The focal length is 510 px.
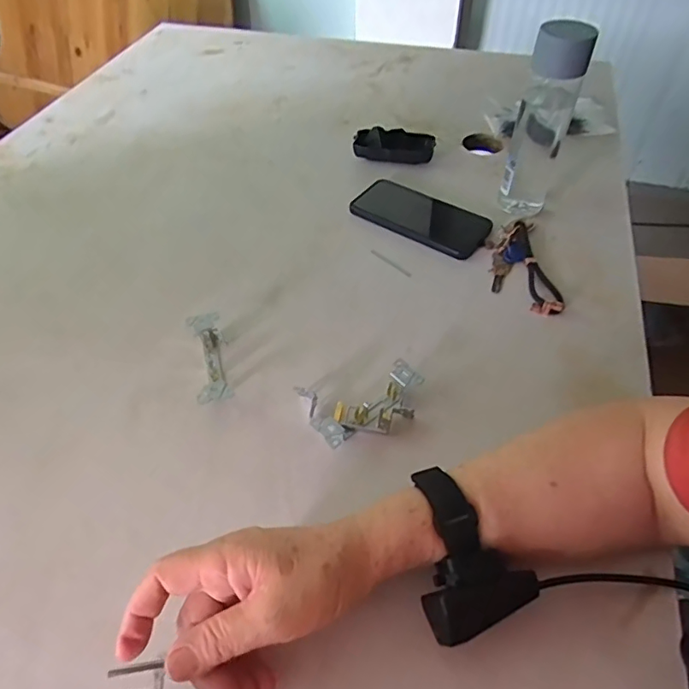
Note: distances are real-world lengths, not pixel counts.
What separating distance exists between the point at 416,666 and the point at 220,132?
2.423ft

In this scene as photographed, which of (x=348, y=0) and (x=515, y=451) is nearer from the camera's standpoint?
(x=515, y=451)

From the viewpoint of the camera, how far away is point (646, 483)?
34.3 centimetres

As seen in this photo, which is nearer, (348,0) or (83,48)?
(348,0)

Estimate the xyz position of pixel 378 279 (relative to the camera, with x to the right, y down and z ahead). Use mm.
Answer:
(37, -72, 569)

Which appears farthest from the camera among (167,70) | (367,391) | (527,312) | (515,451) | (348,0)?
(348,0)

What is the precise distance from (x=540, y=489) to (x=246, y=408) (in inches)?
10.05

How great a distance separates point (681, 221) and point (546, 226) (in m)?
1.90

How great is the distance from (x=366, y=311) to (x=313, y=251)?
117 mm

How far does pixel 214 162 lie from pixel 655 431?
636mm

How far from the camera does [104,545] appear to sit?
391 mm

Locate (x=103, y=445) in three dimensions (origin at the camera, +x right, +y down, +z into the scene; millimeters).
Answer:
(-210, 88, 445)

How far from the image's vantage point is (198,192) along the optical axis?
678 millimetres

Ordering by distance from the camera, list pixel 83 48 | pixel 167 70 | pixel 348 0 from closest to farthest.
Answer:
pixel 167 70 < pixel 348 0 < pixel 83 48

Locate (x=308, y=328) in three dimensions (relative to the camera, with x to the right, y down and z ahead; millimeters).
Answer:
(-37, -16, 522)

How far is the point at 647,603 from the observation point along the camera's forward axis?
35.7 centimetres

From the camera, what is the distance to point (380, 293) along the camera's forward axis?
551 mm

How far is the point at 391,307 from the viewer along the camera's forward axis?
53.7 centimetres

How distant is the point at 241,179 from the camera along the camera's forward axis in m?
0.71

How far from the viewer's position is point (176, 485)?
0.42 metres

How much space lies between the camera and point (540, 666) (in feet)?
1.09

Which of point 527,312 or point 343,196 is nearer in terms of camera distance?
point 527,312

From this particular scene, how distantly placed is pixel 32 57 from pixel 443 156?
74.75 inches
